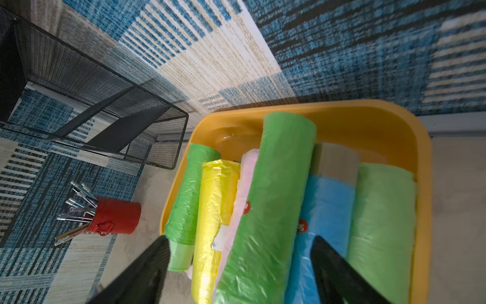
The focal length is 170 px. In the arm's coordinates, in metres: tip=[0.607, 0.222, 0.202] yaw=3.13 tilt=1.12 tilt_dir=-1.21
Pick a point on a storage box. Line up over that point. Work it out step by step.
Storage box: pixel (342, 111)
Where the gripper would land: (259, 249)
Offset right in the image: about 0.069 m
Offset up in the image: about 0.134 m
Image right, in the arm's axes = (cos(yaw), sin(yaw)) = (cos(3.13), sin(3.13)) = (-1.000, 0.012)
Image up, in the arm's axes = (-sin(yaw), cos(yaw)) = (-0.012, -1.000)
Move = offset right * image right + offset up * image up = 0.069 * (-1.000, 0.012) + 0.134 * (-0.012, -1.000) = (-0.071, -0.133) m
Target = tip + move = (0.607, 0.222) + (-0.071, -0.133) = (0.536, 0.089) m
Length of the move = sqrt((-0.071)^2 + (-0.133)^2) = 0.151 m
Lined up before moving (within 0.02 m)? 0.151 >= 0.02, so no
